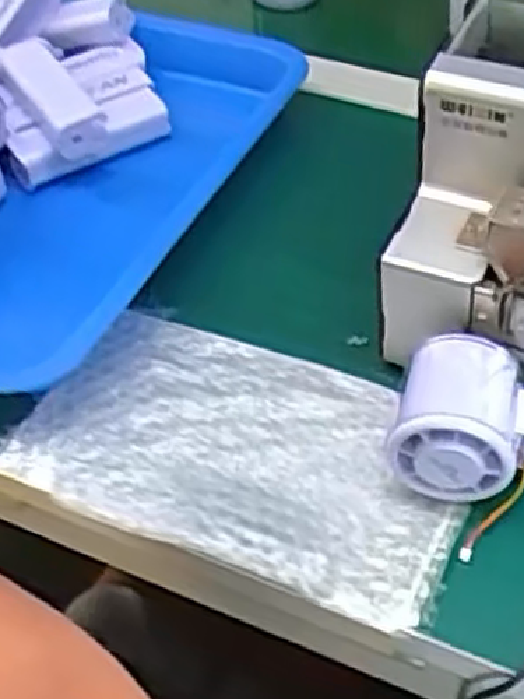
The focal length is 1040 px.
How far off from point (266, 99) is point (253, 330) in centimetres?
23.2

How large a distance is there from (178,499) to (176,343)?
0.10 metres

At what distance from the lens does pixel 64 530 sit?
0.54 meters

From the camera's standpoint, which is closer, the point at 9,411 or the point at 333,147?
the point at 9,411

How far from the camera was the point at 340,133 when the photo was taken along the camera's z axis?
2.259 ft

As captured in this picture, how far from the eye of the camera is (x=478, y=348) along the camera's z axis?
19.07 inches

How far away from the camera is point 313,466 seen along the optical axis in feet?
1.65

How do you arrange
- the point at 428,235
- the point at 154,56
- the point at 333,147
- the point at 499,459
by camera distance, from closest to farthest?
1. the point at 499,459
2. the point at 428,235
3. the point at 333,147
4. the point at 154,56

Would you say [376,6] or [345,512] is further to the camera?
[376,6]

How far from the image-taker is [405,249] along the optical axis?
0.48 m

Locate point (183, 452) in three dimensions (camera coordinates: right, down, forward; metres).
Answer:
(-0.038, 0.050, 0.516)

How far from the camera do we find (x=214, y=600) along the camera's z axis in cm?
50.8

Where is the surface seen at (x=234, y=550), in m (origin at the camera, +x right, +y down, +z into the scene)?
(-0.012, 0.089, 0.468)

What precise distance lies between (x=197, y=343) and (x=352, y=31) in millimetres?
479

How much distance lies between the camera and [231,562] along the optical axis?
0.47 metres

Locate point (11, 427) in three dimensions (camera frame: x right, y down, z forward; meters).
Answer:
(-0.126, 0.039, 0.540)

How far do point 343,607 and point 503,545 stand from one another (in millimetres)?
77

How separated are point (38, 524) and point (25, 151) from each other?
0.825 ft

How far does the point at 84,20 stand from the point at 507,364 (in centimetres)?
43.1

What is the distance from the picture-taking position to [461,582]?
451 mm

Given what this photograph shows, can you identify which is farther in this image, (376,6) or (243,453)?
(376,6)

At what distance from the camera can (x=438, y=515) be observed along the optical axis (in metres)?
0.47

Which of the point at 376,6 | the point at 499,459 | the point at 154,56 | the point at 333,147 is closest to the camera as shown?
the point at 499,459
